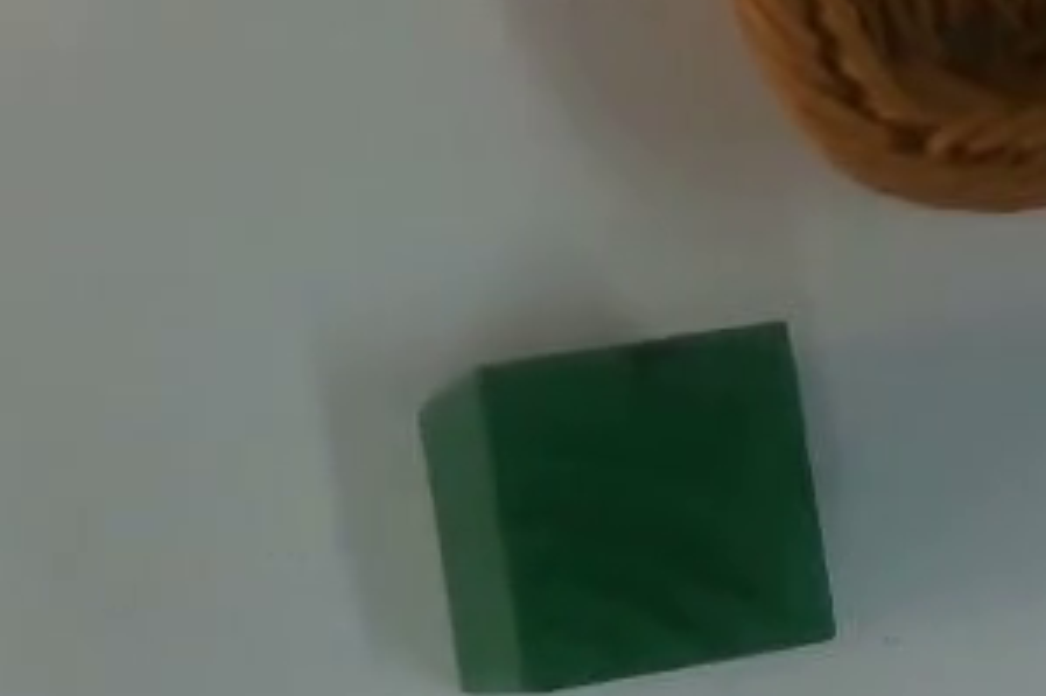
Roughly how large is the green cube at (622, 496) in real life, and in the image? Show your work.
Physical size ≈ 4.8 cm
Edges: (600, 349), (650, 674)
Size in the image = √((650 - 600)² + (674 - 349)²) = 329 px
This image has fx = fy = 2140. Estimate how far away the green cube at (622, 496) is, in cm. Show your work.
Depth = focal length × physical size / size in the image = 2140 × 4.8 / 329 = 31.2 cm
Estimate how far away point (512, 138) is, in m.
0.363
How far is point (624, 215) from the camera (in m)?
0.366
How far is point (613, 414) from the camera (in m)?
0.313
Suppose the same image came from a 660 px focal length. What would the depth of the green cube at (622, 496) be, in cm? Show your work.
Depth = focal length × physical size / size in the image = 660 × 4.8 / 329 = 9.6 cm
